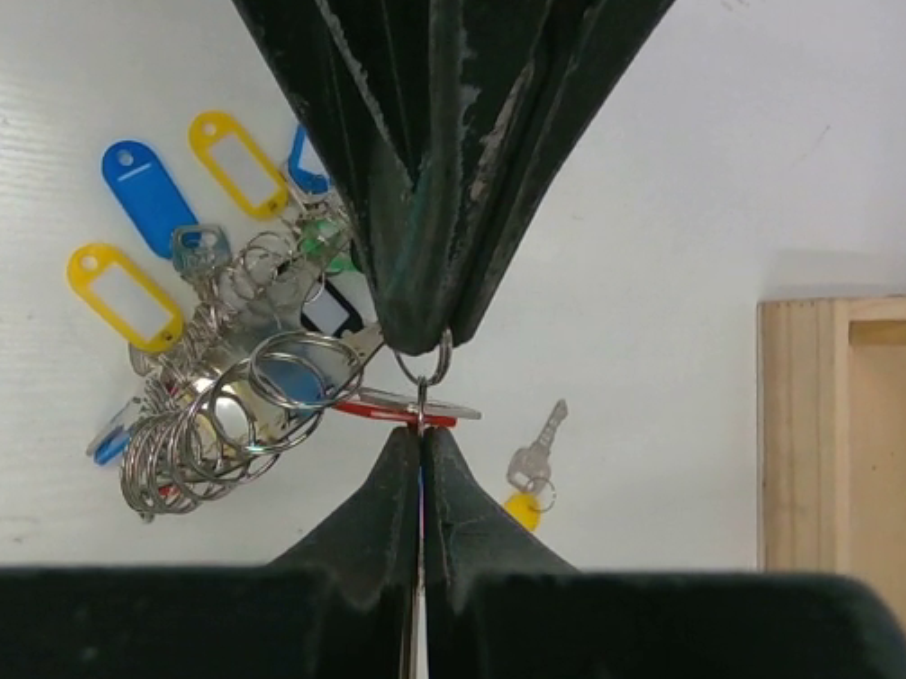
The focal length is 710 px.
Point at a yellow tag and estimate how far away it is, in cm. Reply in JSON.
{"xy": [105, 278], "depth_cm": 26.4}
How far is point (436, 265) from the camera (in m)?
0.11
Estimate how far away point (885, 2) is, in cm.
51.1
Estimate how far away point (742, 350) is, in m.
0.44
